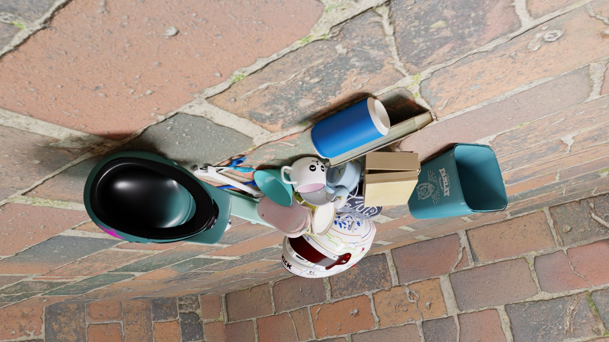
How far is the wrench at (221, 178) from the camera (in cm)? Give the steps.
Edge pixels: (193, 169), (262, 193)
True size across the line of sight ≈ 18.4 cm
Size in pixels = √((262 - 193)² + (193 - 169)²) = 73 px
Focal length ≈ 440 px
Depth = focal length × true size / size in pixels = 440 × 18.4 / 73 = 110.9 cm
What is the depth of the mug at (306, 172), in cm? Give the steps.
Edge pixels: (280, 174), (325, 174)
True size across the line of sight ≈ 10.9 cm
Size in pixels = 325 - 280 = 45 px
Depth = focal length × true size / size in pixels = 440 × 10.9 / 45 = 106.6 cm
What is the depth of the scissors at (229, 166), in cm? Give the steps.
Edge pixels: (200, 168), (256, 170)
True size across the line of sight ≈ 13.1 cm
Size in pixels = √((256 - 200)² + (170 - 168)²) = 56 px
Depth = focal length × true size / size in pixels = 440 × 13.1 / 56 = 102.9 cm
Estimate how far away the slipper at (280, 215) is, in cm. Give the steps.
Edge pixels: (261, 197), (308, 229)
True size across the line of sight ≈ 14.8 cm
Size in pixels = √((308 - 261)² + (229 - 197)²) = 57 px
Depth = focal length × true size / size in pixels = 440 × 14.8 / 57 = 114.2 cm
